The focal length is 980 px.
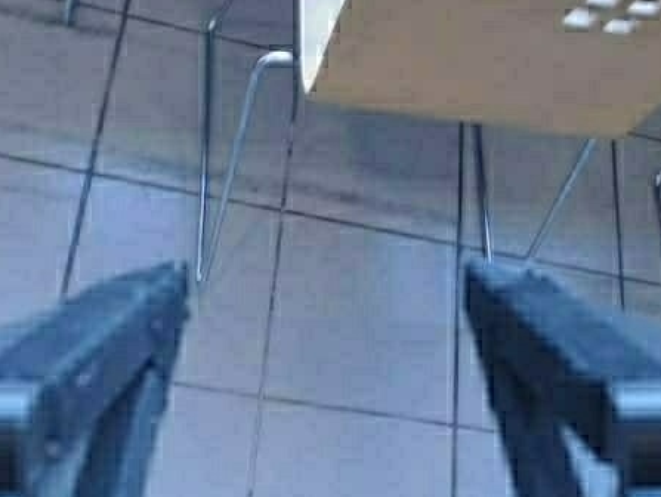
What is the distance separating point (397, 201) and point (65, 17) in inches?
21.68

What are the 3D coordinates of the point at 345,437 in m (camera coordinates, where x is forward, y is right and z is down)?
(1.312, 0.019, 0.252)

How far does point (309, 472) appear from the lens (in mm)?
1280

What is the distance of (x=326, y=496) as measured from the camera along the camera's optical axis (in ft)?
4.181

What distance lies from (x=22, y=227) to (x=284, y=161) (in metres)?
0.380

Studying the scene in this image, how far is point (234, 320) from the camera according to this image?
1.330 meters

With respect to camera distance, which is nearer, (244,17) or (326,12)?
(326,12)

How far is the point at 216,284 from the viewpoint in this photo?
1341 mm

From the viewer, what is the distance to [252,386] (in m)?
1.302

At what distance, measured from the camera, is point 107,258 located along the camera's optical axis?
1.311 metres

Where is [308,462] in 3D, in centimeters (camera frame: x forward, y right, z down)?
(128.4, -2.9, 28.0)

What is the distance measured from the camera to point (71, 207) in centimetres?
132.2

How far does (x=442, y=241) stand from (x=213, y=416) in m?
0.437

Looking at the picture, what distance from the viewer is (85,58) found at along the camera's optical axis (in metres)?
1.410

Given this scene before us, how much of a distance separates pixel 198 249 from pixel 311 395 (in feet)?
0.830

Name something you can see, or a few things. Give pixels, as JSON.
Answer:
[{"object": "chair", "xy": [547, 30]}]

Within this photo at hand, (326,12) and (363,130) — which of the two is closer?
(326,12)
